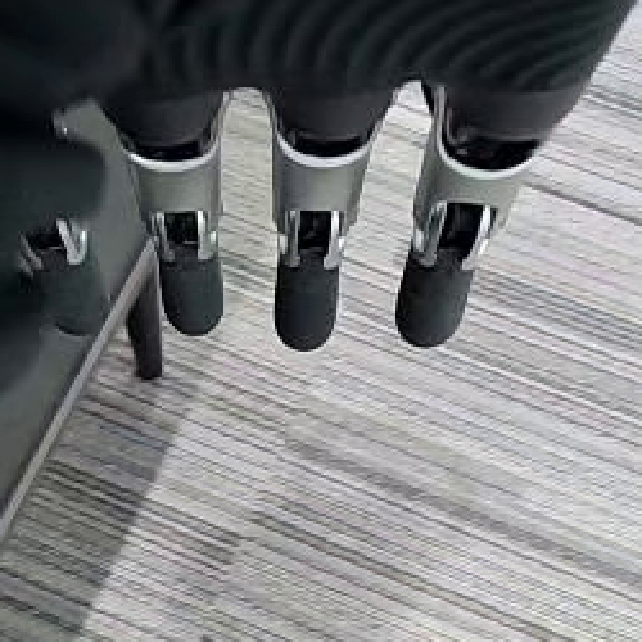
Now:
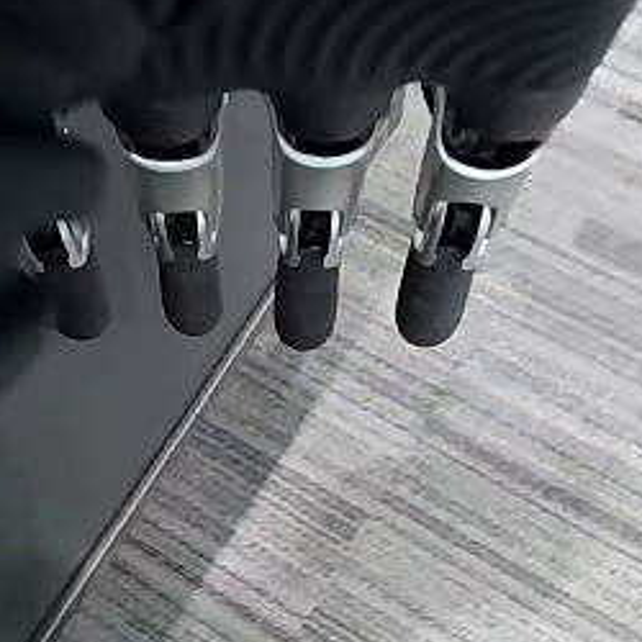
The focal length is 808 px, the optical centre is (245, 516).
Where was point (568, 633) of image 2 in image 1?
[446, 622]
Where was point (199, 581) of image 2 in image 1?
[78, 629]
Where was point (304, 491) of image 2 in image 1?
[175, 522]
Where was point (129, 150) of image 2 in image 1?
on the gripper
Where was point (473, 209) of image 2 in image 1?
on the gripper
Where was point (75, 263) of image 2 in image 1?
on the gripper
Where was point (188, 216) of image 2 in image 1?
on the gripper
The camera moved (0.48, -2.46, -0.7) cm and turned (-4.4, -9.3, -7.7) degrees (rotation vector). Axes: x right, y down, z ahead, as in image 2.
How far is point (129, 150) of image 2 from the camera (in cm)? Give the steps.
Same point in image 1: it moves with the camera, so can't triangulate
Depth by eye ≈ 13.3 cm
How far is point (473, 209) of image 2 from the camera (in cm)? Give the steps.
Same point in image 1: it moves with the camera, so can't triangulate
Depth by eye ≈ 13.5 cm
